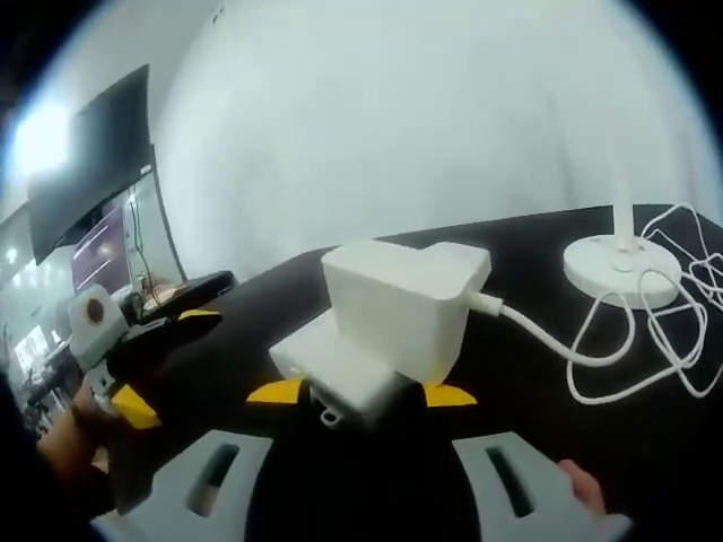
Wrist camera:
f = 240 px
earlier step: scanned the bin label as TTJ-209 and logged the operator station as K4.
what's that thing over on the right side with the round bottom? it's a white round base with an upright pole, probably a lamp stand.
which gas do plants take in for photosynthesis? carbon dioxide
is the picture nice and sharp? not really, it's a bit soft and hazy, with a bright glare at the upper left.
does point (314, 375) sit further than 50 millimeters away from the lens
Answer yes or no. Yes
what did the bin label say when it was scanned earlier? the bin label was scanned as TTJ-209.
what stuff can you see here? white blocky plug, cable, round stand, black table, gripper with yellow tips, screens, pale wall
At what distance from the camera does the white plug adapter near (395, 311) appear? 83 millimeters
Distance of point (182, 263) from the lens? 1834 millimeters
